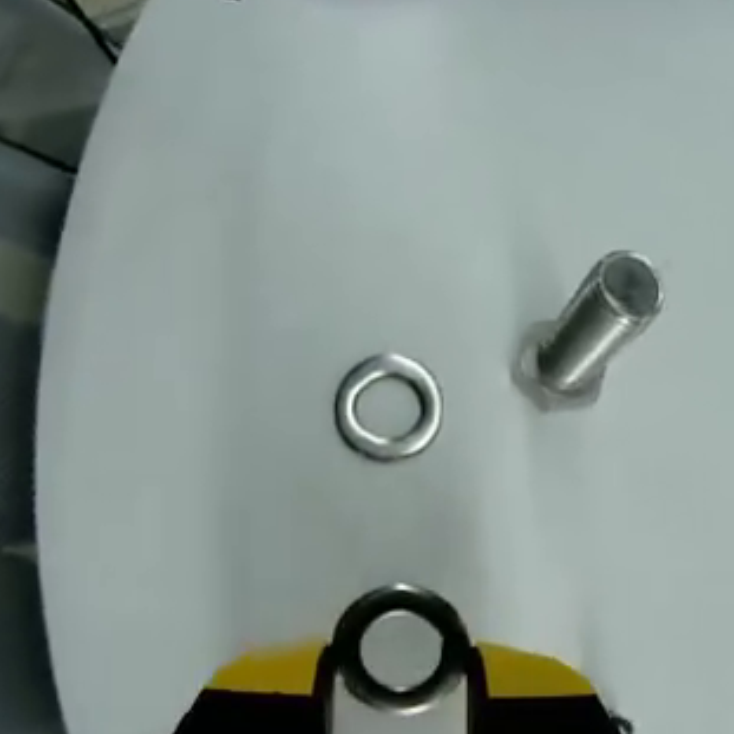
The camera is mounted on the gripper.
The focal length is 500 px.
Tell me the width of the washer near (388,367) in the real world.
36 millimetres wide.
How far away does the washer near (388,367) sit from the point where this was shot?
Somewhere near 171 millimetres.
